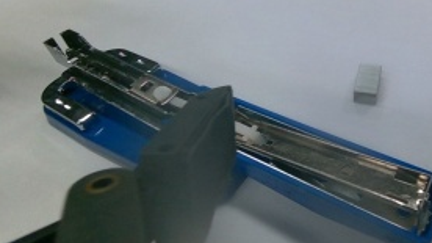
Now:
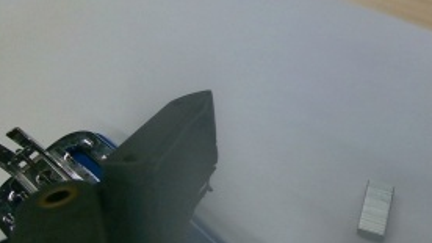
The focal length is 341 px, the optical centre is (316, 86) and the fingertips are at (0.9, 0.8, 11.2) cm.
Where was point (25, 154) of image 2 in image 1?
[76, 52]
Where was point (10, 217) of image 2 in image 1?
[60, 103]
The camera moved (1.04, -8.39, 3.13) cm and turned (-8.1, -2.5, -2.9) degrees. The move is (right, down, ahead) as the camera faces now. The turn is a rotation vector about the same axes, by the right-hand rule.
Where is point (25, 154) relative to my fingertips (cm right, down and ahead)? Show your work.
Same point in image 1: (76, 52)
Lens distortion: small
Corrected for the turn = (76, 52) rotated by (8.1, 2.5, 2.9) degrees = (95, -8)
Shift in y = -8 - 154 = -162 px
Pixels from centre = -8 - 86 = -94 px
Depth = (focal length · move down - pixels from centre · move ahead) / shift = (341 · (-8.39) - (-94) · 3.13) / (-162) = (-2860.99 - (-294.22)) / (-162) = -2566.77 / (-162) = 15.8 cm
Right of the camera = (x - centre x) · depth / focal length = (25 - 316) · 15.8 / 341 = -13.5 cm
Down from the camera = (y - centre y) · depth / focal length = (154 - 86) · 15.8 / 341 = 3.2 cm
From the fingertips = (right, down, depth) - fingertips = (-13.5, 3.2, 15.8) - (0.9, 0.8, 11.2) = (-14.4, 2.4, 4.6) cm
Between the fingers? no
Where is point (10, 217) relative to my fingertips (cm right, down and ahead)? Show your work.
Same point in image 1: (60, 103)
Lens distortion: small
Corrected for the turn = (60, 103) rotated by (8.1, 2.5, 2.9) degrees = (82, 43)
Shift in y = 43 - 217 = -174 px
Pixels from centre = 43 - 86 = -43 px
Depth = (focal length · move down - pixels from centre · move ahead) / shift = (341 · (-8.39) - (-43) · 3.13) / (-174) = (-2860.99 - (-134.59)) / (-174) = -2726.4 / (-174) = 15.7 cm
Right of the camera = (x - centre x) · depth / focal length = (10 - 316) · 15.7 / 341 = -14.1 cm
Down from the camera = (y - centre y) · depth / focal length = (217 - 86) · 15.7 / 341 = 6.0 cm
From the fingertips = (right, down, depth) - fingertips = (-14.1, 6.0, 15.7) - (0.9, 0.8, 11.2) = (-15.0, 5.2, 4.5) cm
Between the fingers? no
